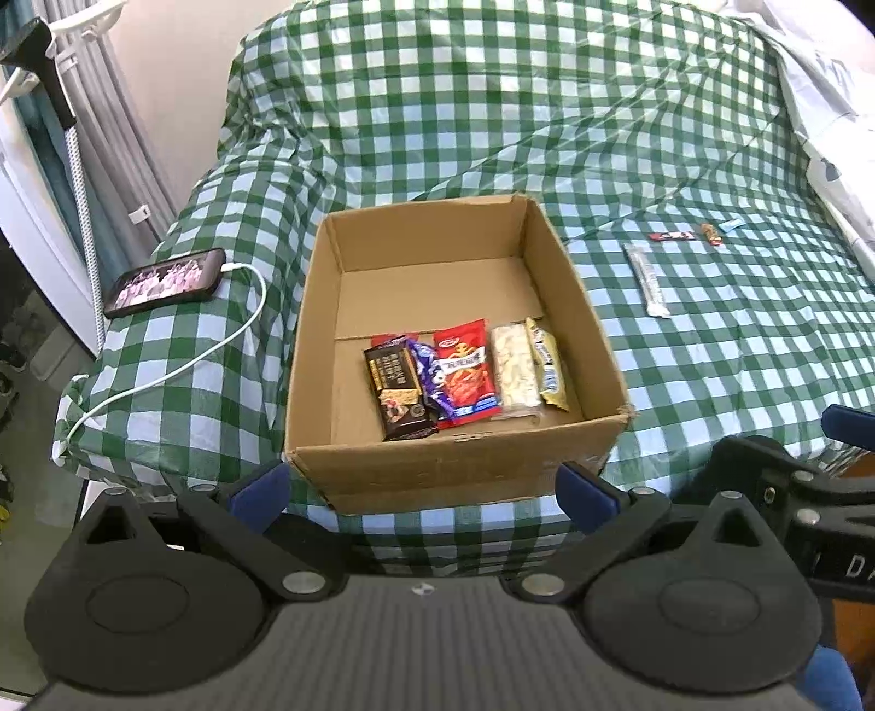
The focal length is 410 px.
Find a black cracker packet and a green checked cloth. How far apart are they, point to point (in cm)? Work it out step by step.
Black cracker packet: at (405, 415), depth ≈ 39.9 cm
Green checked cloth: at (642, 117), depth ≈ 59.4 cm
Gap across the image ≈ 68.6 cm
Depth gap = 59.4 - 39.9 = 19.5 cm
Distance = √(gap across the image² + depth gap²) = √(68.6² + 19.5²) = 71.3 cm
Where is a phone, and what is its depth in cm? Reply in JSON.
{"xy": [190, 277], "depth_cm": 38.2}
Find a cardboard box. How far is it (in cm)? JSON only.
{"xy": [424, 267], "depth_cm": 56.2}
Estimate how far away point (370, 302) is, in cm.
52.5
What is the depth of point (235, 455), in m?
0.35
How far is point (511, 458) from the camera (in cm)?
31.7
